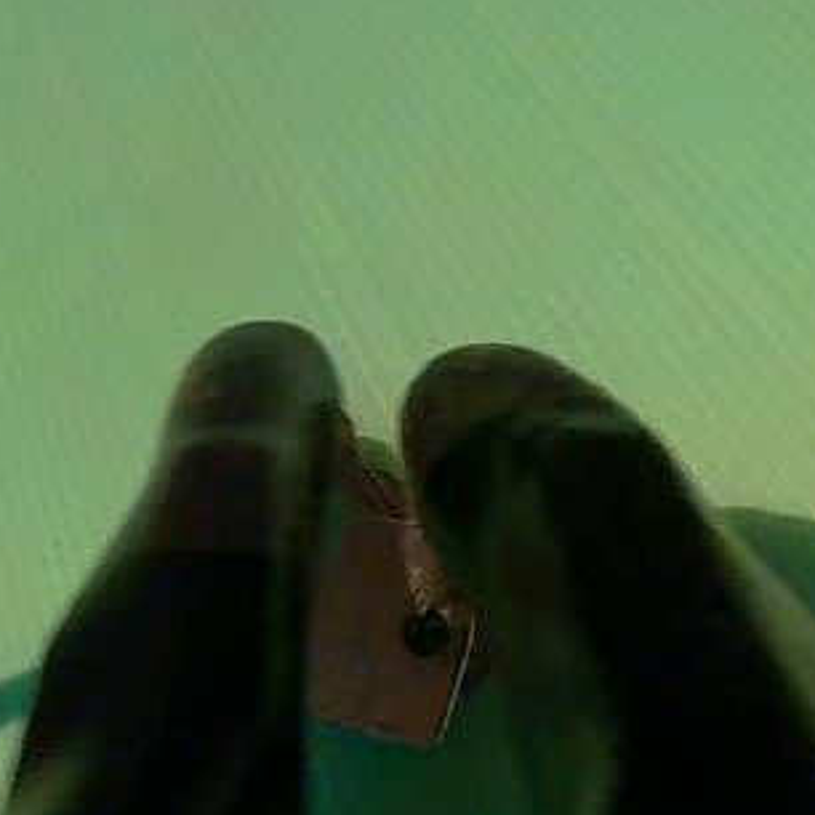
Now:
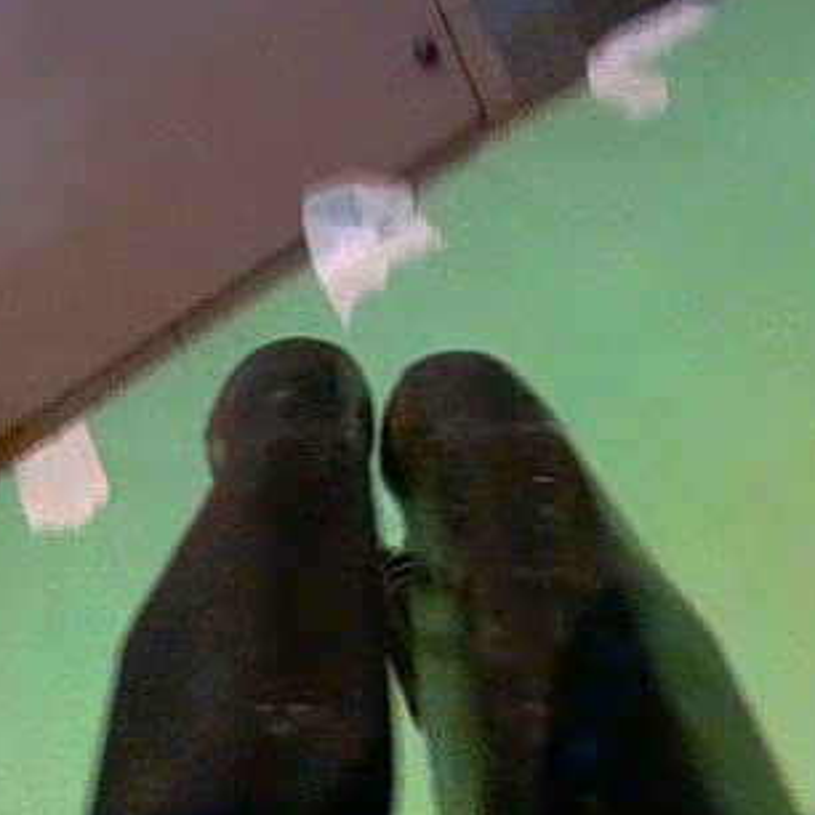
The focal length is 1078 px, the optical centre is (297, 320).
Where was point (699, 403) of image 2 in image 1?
out of view
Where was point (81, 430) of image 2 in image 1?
out of view
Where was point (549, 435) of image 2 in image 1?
on the gripper
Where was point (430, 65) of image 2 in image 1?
out of view
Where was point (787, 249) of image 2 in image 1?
out of view
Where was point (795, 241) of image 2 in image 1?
out of view
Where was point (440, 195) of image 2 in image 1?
out of view
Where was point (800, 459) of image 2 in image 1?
out of view
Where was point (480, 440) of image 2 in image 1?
on the gripper
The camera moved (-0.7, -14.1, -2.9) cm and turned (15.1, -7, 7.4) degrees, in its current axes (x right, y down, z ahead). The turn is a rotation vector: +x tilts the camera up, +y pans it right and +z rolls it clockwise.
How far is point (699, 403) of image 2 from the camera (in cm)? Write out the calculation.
Match in image 1: out of view, so can't triangulate
Estimated depth ≈ 28.5 cm
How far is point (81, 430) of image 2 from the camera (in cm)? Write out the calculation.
Match in image 1: out of view, so can't triangulate
Estimated depth ≈ 40.2 cm
